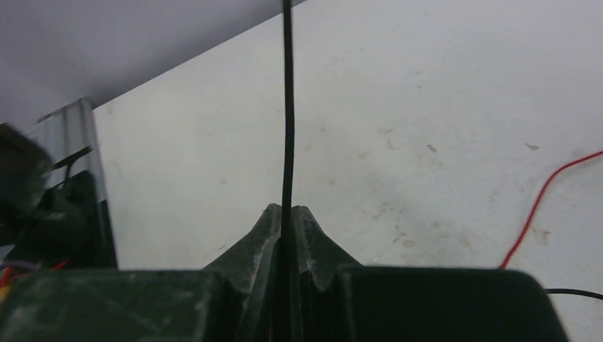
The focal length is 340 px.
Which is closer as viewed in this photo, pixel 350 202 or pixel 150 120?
pixel 350 202

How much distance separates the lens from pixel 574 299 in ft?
0.825

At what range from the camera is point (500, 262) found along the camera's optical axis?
0.915 ft

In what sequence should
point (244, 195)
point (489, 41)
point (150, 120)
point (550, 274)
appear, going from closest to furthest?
point (550, 274) < point (244, 195) < point (489, 41) < point (150, 120)

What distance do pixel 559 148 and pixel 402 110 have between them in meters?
0.156

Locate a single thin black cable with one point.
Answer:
[288,100]

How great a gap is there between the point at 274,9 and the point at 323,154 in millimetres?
376

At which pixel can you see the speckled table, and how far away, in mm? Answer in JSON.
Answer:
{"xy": [435, 100], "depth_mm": 400}

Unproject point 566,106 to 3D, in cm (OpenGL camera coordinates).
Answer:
(27.4, 6.6, -35.5)

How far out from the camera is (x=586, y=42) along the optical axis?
40.3 centimetres

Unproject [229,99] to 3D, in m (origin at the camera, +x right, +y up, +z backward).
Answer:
(-0.103, 0.102, -0.488)

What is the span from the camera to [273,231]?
10.9cm

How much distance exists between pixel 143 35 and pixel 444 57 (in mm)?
465

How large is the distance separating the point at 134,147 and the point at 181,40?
228 millimetres

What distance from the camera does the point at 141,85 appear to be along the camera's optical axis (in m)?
0.566

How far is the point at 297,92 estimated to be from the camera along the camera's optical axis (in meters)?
0.463

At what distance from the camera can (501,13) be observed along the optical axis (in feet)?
1.541

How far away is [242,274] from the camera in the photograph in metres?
0.075

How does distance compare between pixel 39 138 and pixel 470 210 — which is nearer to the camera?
pixel 470 210
